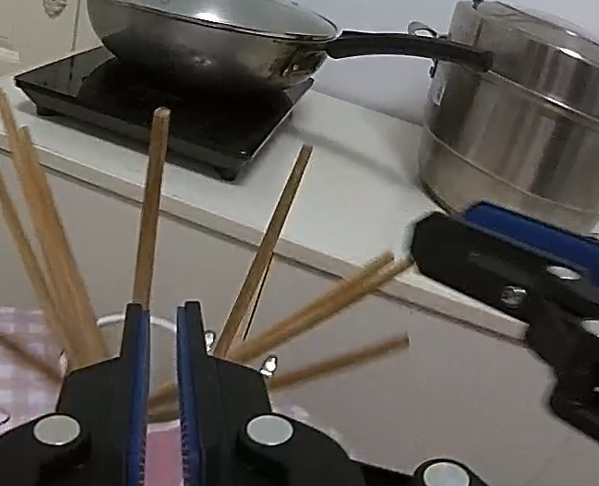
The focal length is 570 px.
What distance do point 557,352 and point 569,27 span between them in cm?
59.4

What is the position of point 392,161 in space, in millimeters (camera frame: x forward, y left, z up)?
(748, -125, 104)

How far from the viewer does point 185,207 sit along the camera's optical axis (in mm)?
516

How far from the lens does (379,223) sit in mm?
590

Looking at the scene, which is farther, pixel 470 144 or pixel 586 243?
pixel 470 144

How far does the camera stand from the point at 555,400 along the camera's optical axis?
3.97 inches

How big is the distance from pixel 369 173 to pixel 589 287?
57.8cm

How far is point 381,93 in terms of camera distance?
93.4 centimetres

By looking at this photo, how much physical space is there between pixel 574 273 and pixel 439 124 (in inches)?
21.14

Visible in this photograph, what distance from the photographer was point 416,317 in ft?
1.696

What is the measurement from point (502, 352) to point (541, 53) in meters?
0.296

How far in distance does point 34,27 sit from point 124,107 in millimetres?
612

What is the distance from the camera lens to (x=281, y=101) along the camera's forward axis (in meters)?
0.695

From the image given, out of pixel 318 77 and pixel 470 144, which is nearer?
pixel 470 144

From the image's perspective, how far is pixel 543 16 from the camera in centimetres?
59.1

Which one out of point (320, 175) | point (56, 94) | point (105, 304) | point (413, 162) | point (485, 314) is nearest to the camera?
point (485, 314)

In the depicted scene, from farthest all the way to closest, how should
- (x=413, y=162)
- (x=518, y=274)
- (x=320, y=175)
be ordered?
(x=413, y=162) → (x=320, y=175) → (x=518, y=274)

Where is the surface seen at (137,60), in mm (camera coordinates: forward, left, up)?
(597, 176, 204)

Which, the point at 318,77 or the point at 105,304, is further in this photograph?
the point at 318,77

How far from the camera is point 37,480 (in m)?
0.066

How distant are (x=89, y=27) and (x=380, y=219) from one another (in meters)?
0.704

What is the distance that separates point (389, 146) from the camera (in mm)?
800

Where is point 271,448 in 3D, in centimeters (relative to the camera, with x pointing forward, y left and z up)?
(8.0, 0.3, -3.0)
